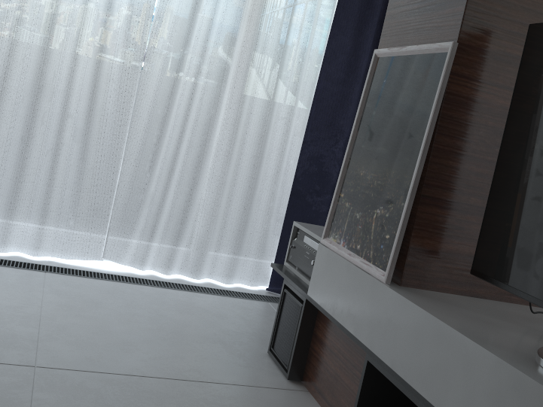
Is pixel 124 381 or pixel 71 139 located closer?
pixel 124 381

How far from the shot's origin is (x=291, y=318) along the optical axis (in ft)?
8.13

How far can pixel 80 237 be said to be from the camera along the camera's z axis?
129 inches

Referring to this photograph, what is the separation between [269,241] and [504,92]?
75.3 inches

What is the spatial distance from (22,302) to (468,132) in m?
1.77

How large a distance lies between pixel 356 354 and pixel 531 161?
80 cm

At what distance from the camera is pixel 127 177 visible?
3.30 m

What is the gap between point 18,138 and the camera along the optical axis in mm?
3108

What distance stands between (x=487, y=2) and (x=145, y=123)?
192 cm

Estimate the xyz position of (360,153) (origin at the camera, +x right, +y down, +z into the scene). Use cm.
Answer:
(30, -17, 223)

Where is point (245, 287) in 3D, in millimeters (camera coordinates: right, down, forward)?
(-140, 443, 3595)

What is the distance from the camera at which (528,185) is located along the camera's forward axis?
1.68m

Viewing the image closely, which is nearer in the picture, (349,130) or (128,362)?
(128,362)

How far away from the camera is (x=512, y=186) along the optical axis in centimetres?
174

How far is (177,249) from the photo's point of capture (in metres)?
3.41

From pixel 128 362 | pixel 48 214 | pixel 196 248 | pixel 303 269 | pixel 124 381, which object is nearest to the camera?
pixel 124 381

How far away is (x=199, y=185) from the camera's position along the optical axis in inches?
134

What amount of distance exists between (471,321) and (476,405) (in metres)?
0.27

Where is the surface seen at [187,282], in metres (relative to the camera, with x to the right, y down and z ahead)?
(-0.43, 0.40, 3.42)

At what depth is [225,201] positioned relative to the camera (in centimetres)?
349

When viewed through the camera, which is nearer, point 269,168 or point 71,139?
point 71,139

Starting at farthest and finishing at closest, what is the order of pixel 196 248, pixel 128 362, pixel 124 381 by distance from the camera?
pixel 196 248, pixel 128 362, pixel 124 381

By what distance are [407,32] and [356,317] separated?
3.00 feet
